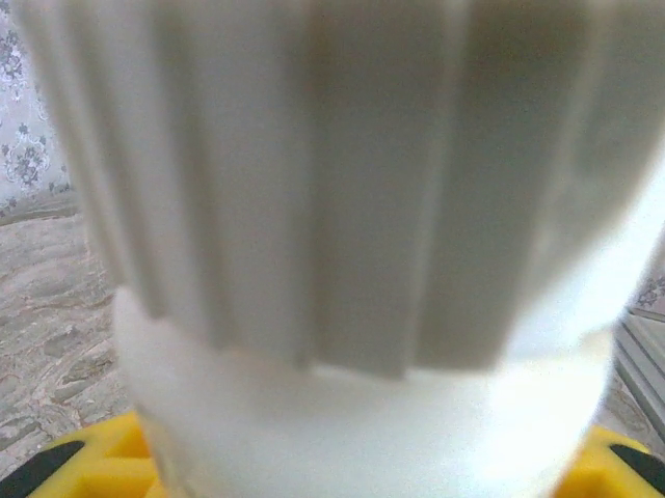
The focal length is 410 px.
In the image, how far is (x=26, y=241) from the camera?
426 mm

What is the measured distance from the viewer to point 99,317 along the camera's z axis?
1.154 feet

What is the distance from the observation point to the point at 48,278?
0.382m

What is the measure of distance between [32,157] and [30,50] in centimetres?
12.5

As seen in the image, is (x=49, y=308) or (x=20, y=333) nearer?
(x=20, y=333)

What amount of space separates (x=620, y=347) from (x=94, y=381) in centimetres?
55.2

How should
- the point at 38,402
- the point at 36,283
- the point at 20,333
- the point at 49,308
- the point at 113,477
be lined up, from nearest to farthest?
the point at 113,477
the point at 38,402
the point at 20,333
the point at 49,308
the point at 36,283

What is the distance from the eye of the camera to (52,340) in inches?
12.58

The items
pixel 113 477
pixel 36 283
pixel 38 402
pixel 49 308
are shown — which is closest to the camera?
pixel 113 477

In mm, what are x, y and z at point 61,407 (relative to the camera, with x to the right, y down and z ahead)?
(-186, 107, 272)

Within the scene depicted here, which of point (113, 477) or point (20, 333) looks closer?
point (113, 477)

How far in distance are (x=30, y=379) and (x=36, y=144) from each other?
361 mm

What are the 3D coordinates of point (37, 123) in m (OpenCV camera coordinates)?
(-0.378, -0.159, 0.508)

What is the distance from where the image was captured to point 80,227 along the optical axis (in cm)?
47.2

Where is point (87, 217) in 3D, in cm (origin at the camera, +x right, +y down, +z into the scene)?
(-30.5, -4.0, 49.4)

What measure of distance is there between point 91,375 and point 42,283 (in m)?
0.134

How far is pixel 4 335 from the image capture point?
31.4 centimetres

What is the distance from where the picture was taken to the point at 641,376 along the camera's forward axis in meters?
0.439

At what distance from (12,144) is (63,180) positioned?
0.098 m

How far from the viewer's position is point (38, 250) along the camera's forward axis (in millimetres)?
418

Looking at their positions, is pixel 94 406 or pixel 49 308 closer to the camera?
pixel 94 406

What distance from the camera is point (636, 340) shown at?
502 mm

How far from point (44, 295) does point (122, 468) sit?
0.386 m
